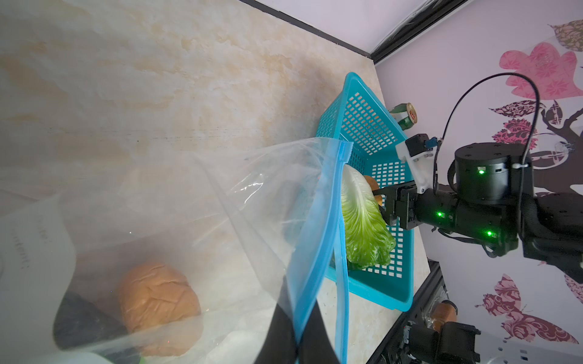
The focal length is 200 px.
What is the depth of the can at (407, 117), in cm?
50.4
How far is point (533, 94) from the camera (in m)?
0.502
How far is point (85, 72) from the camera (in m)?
0.227
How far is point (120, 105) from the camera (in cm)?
24.0
